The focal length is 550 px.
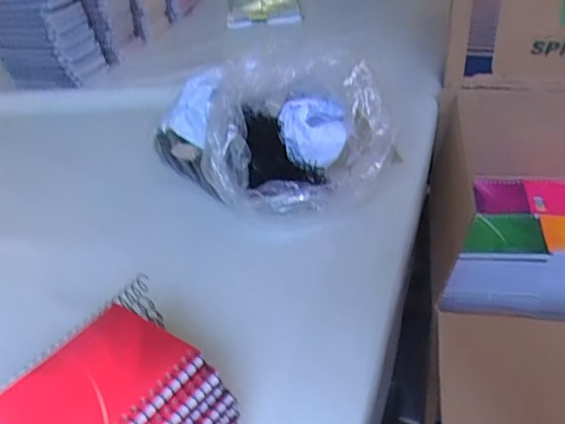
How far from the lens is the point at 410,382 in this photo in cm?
83.9

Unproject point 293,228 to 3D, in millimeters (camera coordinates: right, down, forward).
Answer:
(10, 15, 520)

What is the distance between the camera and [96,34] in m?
0.936

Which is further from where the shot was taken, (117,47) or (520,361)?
(117,47)

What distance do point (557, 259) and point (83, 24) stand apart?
2.577 feet

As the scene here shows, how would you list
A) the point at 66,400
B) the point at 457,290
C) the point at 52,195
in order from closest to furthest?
the point at 66,400, the point at 52,195, the point at 457,290

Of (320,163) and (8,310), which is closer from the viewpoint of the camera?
(8,310)

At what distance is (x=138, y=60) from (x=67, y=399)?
2.774ft

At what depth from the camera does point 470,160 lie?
0.836m

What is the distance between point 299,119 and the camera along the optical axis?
565 mm

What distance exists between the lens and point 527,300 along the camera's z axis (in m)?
0.720

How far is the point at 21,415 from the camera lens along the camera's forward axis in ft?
0.981

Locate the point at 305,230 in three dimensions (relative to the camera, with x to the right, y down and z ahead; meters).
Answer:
(0.021, 0.017, 0.518)

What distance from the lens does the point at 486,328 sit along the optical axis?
1.931 ft

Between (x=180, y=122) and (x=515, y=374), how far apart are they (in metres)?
0.435

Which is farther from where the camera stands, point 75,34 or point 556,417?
point 75,34

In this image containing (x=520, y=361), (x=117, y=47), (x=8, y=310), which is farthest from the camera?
(x=117, y=47)

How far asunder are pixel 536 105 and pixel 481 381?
0.376 m

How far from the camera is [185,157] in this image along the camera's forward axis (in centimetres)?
60.0

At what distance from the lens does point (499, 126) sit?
0.762 metres

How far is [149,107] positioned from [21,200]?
1.222ft

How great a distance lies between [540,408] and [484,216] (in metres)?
0.279

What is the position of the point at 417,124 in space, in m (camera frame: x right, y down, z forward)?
(0.200, -0.129, 0.818)
